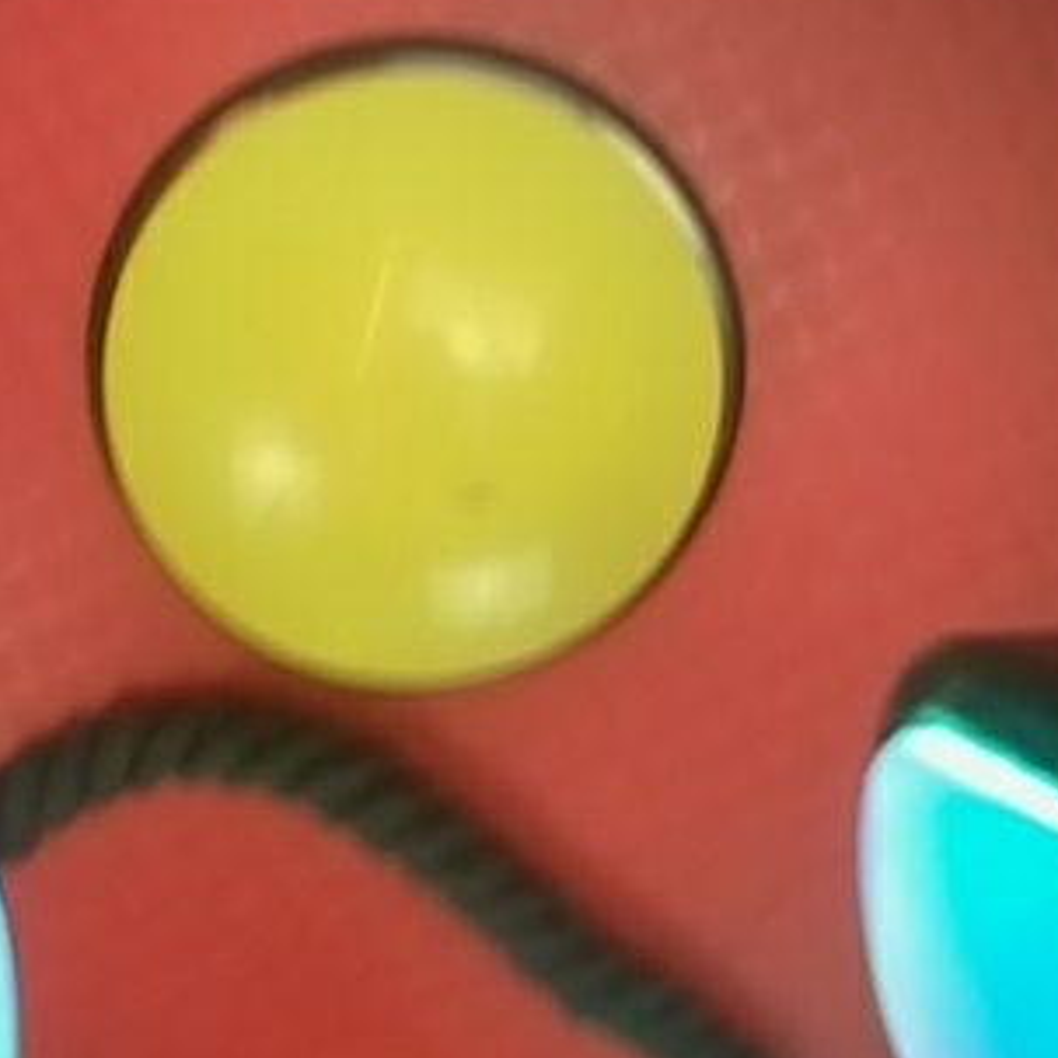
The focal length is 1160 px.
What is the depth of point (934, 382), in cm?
16.0
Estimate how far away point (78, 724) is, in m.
0.165
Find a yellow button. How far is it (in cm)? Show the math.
Position in the image: (413, 364)
Endpoints: (96, 366), (738, 366)
Size in the image = 738 − 96 = 642 px
True size ≈ 7.2 cm
Distance from the camera = focal length × true size / size in the image = 1160 × 7.2 / 642 = 13.0 cm
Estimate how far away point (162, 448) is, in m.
0.130
